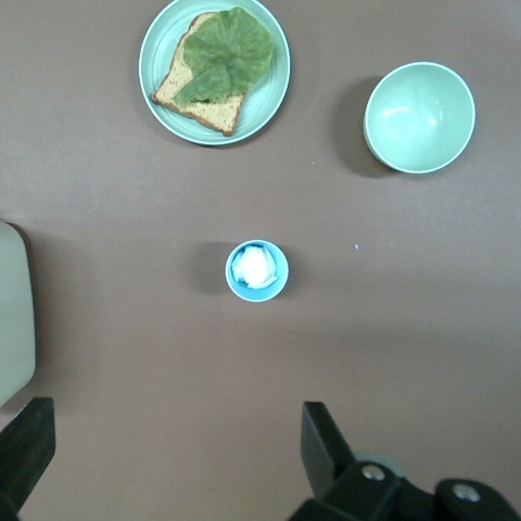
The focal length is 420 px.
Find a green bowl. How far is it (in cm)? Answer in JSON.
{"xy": [420, 109], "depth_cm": 56.2}
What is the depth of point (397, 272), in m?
0.600
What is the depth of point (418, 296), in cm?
60.3
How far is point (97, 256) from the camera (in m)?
0.612
